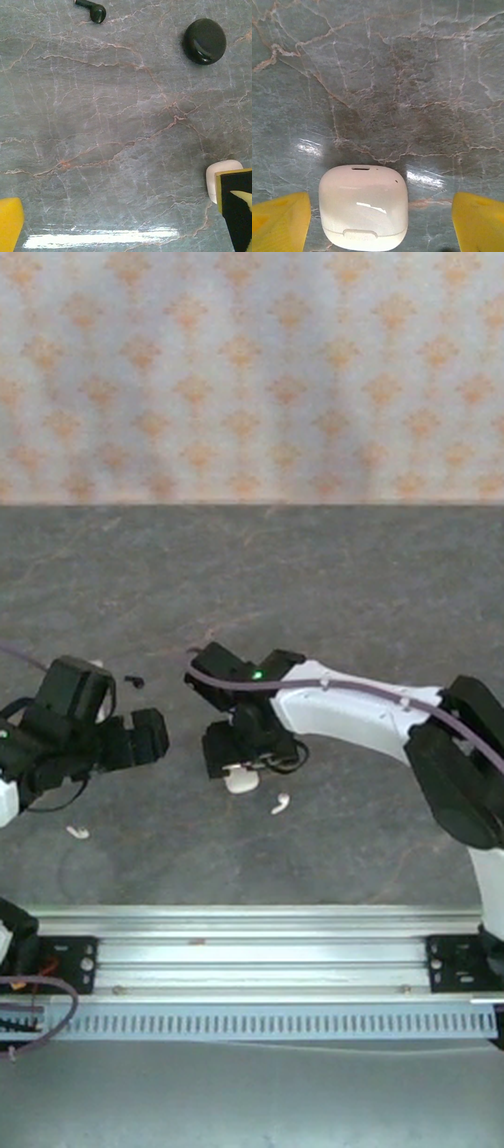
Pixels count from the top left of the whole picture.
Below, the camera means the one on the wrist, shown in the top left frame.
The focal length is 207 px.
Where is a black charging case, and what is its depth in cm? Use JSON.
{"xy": [204, 41], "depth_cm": 21.5}
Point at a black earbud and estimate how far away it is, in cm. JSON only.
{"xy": [92, 9], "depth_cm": 19.6}
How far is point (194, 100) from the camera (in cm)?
23.1
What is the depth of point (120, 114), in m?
0.21
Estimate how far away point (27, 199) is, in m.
0.18
